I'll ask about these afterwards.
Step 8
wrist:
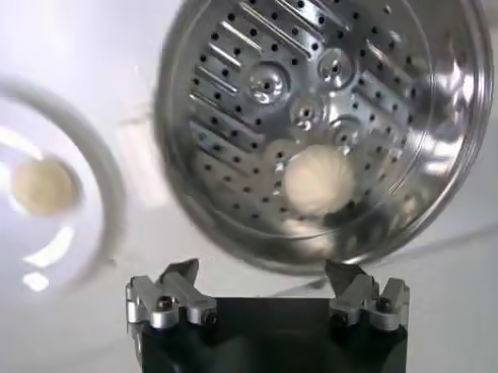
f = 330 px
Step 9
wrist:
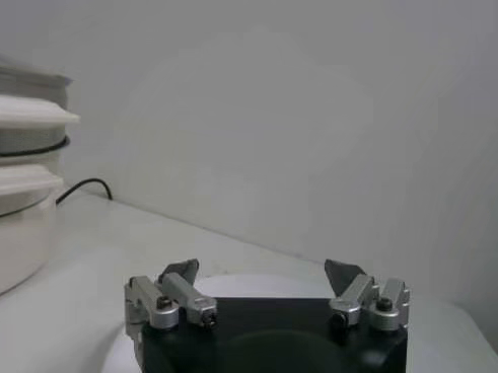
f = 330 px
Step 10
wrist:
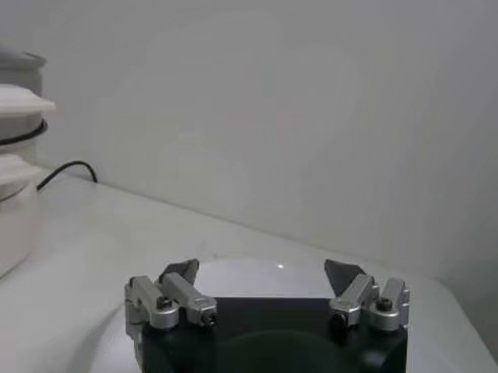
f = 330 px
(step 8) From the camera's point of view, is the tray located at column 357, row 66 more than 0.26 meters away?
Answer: Yes.
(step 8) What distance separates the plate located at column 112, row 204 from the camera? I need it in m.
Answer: 0.501 meters.
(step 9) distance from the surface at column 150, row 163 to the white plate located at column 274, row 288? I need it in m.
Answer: 0.343 meters.
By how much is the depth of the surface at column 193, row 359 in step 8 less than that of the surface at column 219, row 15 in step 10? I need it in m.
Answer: 0.383 meters.
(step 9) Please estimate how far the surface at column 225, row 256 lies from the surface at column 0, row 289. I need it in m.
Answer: 0.287 meters.
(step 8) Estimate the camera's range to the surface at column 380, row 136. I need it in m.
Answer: 0.371 meters.
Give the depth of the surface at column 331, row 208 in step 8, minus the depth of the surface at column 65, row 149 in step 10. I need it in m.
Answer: -0.300 meters.
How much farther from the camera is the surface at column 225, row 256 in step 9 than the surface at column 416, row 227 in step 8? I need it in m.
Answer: 0.192 meters.
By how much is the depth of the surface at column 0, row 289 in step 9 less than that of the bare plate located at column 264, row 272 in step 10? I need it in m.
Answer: 0.102 meters.
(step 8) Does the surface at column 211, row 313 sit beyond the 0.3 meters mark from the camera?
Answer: No.
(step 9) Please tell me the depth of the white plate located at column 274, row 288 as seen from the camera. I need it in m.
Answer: 0.418 meters.
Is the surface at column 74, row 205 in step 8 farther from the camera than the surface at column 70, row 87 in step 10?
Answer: No.
